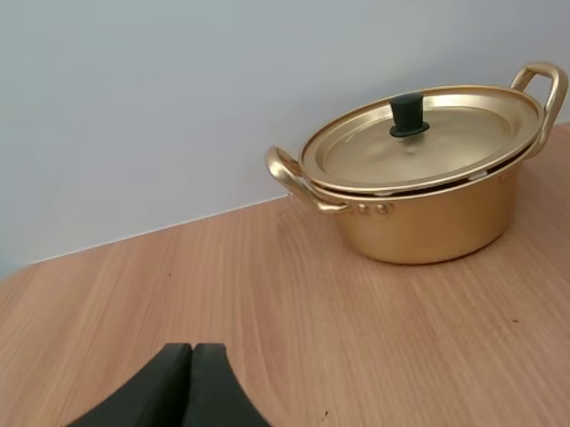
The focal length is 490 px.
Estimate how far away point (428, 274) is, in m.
0.335
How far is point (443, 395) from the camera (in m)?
0.253
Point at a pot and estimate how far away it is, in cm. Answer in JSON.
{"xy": [427, 201], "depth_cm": 30.1}
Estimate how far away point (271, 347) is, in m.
0.321
